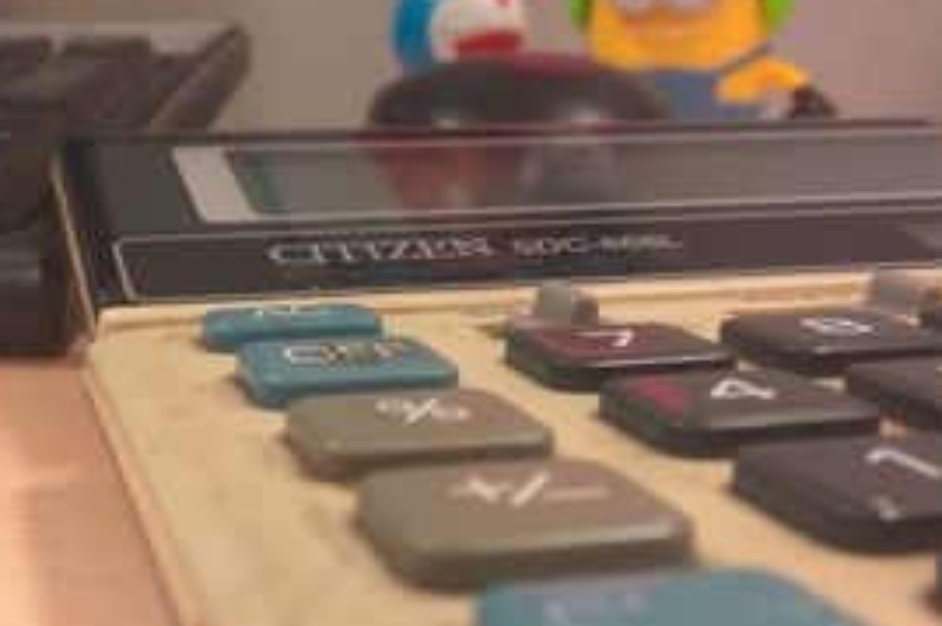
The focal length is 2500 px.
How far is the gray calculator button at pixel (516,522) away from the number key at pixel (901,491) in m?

0.018 m

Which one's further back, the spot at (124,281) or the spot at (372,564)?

the spot at (124,281)

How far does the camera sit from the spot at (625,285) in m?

0.151 m

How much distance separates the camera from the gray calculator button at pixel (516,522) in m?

0.106 m

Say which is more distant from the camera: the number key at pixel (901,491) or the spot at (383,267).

the spot at (383,267)

